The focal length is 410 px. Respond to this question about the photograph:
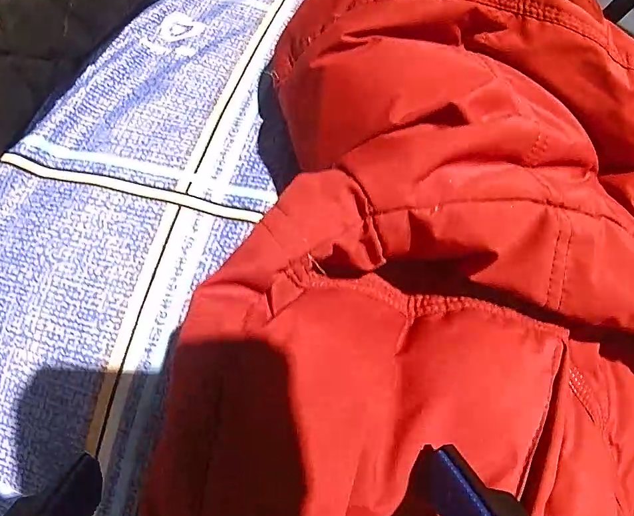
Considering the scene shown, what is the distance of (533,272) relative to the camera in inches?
5.22

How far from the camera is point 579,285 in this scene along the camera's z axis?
0.13 meters

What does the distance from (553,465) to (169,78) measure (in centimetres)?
26.6

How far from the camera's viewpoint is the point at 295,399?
0.340ft

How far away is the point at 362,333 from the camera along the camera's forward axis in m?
0.12

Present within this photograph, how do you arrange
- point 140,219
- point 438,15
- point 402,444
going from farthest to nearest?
point 140,219 > point 438,15 > point 402,444

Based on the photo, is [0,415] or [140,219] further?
[140,219]

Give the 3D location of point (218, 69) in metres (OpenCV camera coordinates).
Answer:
(-0.055, -0.116, 0.225)

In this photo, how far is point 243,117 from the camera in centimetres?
21.6

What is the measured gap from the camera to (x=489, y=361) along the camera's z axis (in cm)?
13.0

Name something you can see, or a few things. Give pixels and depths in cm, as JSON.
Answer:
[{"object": "blue checked sheet", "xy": [54, 285], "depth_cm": 15.6}]

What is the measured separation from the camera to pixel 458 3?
138 millimetres

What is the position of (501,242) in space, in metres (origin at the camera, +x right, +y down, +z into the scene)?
(0.061, -0.007, 0.127)

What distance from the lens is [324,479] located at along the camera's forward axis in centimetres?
9.5

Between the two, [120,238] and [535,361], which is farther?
[120,238]

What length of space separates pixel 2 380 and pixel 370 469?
6.18 inches

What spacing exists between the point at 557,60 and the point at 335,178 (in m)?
0.12

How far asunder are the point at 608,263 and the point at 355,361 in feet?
0.36
